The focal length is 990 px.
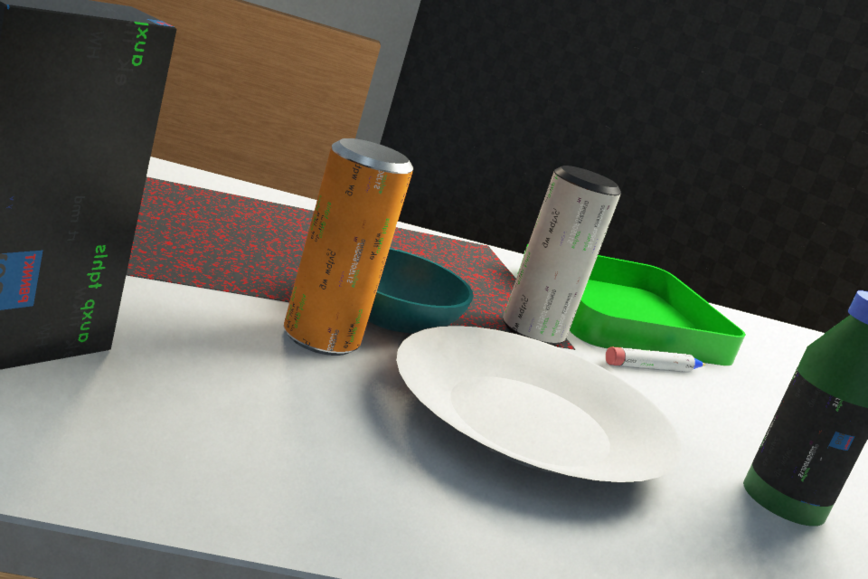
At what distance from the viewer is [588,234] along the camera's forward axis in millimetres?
739

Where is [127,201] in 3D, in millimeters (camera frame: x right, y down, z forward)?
(-164, -47, 526)

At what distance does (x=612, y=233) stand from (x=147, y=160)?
9.289 feet

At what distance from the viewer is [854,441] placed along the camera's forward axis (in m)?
0.603

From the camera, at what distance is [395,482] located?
52.5 centimetres

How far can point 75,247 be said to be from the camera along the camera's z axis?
1.684ft

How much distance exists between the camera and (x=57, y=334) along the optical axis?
52.9cm

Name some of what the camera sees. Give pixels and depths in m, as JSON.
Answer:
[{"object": "tray", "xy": [652, 304], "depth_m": 0.957}, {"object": "plate", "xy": [539, 404], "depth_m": 0.661}]

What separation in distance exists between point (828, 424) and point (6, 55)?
1.623ft

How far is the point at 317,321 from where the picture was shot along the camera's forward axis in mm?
631

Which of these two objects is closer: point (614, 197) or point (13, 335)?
point (13, 335)

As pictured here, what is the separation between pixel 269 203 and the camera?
901 mm

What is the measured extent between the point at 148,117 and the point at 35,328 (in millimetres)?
126

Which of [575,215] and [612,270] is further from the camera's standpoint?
[612,270]

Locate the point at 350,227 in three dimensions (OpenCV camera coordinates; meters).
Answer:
(-0.052, -0.038, 0.609)

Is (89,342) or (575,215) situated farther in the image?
(575,215)

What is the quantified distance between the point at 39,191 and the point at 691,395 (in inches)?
19.90

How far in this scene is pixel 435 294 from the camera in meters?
0.760
